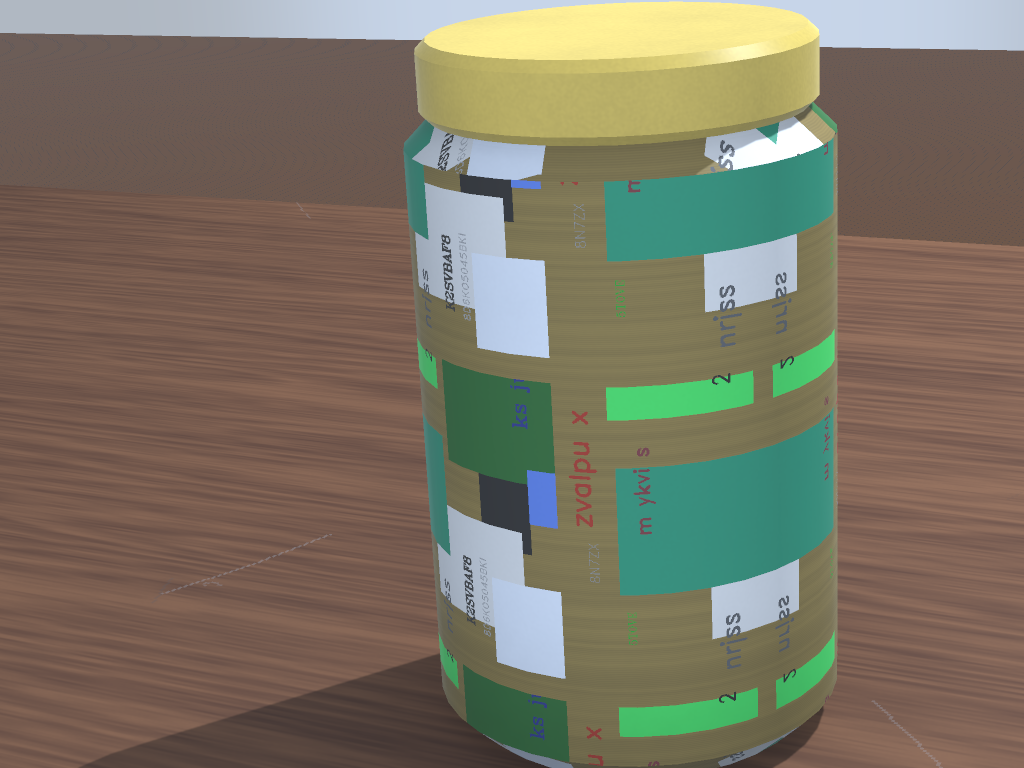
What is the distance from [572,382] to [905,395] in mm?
255

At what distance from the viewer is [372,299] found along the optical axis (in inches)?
27.59

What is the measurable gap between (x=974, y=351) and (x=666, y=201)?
0.305m

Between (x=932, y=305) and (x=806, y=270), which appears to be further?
(x=932, y=305)

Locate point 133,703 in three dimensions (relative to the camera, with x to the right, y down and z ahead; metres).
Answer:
(-0.081, 0.069, 0.409)

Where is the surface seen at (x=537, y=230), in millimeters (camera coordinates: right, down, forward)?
(4, -27, 331)

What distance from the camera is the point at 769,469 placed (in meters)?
0.349

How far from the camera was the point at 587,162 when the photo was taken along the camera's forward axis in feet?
1.073

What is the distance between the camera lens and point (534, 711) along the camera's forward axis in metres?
0.364

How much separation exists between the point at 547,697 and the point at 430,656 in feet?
0.217

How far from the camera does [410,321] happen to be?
671mm

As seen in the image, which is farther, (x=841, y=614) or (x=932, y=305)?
(x=932, y=305)

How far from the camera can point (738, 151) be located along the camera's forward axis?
331 millimetres

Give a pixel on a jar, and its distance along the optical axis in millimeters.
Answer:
(629,377), 336 millimeters

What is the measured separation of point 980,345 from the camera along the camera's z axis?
0.611 meters

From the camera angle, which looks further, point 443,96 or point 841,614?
point 841,614

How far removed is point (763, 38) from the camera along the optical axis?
33.6 cm
